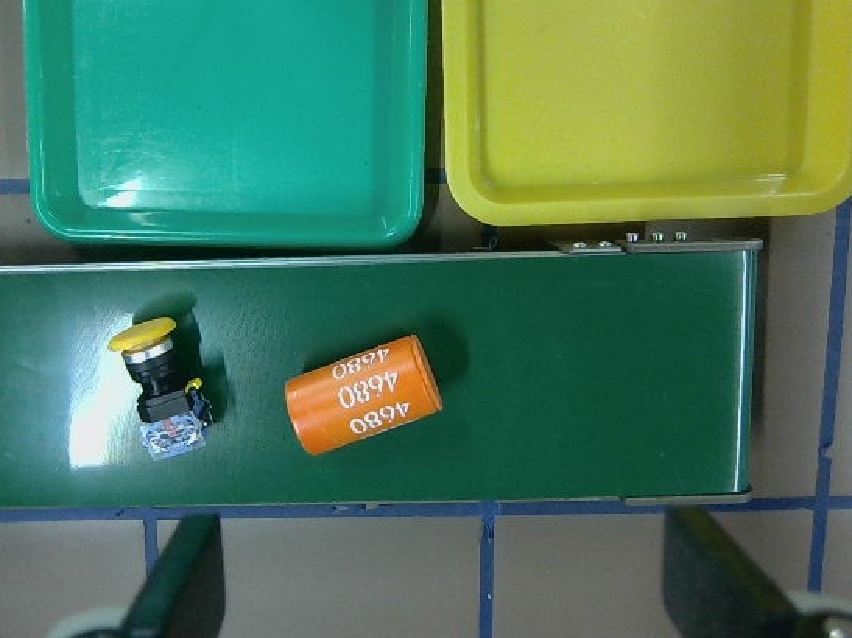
<question>By how much, and which way, is the orange cylinder @ x=376, y=389 off to the side of the gripper? In centimeters, please.</question>
<answer>For the orange cylinder @ x=376, y=389: 1.8 cm to the left.</answer>
<question>Is the yellow-capped button @ x=140, y=335 left or right of the robot hand?</question>
<answer>From what I can see, left.</answer>
<question>Would the yellow-capped button @ x=140, y=335 remain out ahead of the end effector after it moves 20 cm forward?</question>
<answer>yes</answer>
<question>How far must the jaws travel forward to reach the level of the orange cylinder @ x=376, y=389? In centimeters, please.</question>
<answer>24.3 cm or so.</answer>
